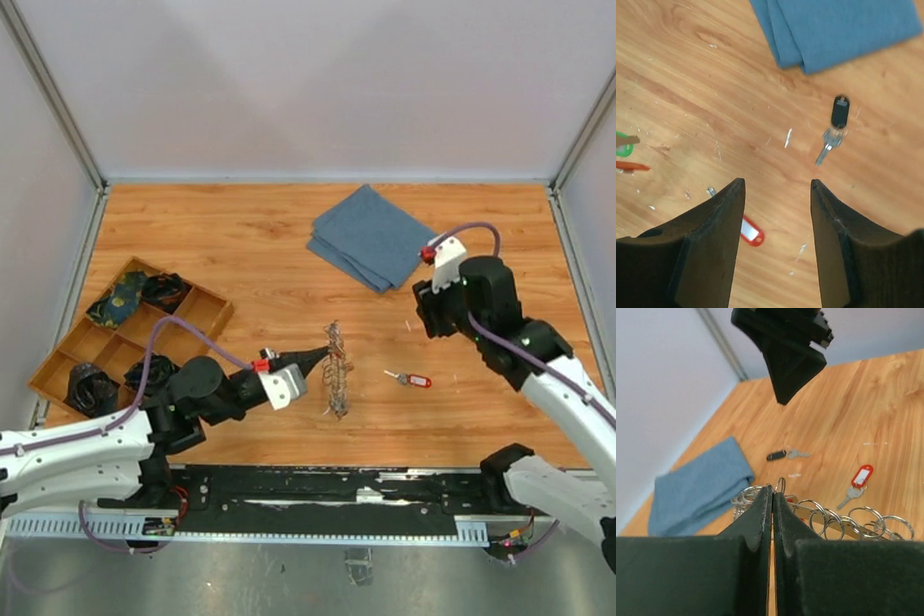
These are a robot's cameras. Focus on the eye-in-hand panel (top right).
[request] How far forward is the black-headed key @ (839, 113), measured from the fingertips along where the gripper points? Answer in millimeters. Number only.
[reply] 183
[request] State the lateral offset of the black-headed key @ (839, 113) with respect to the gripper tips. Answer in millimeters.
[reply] right by 75
